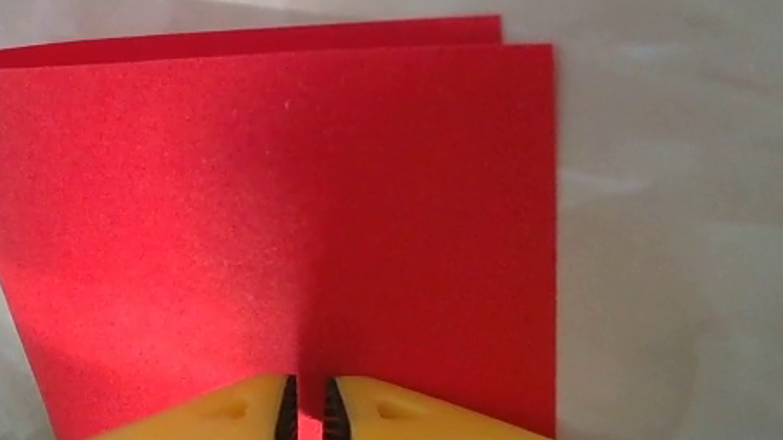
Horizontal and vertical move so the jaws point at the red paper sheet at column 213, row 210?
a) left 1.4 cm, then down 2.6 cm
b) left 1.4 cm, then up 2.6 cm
b
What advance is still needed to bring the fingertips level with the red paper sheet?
0.9 cm
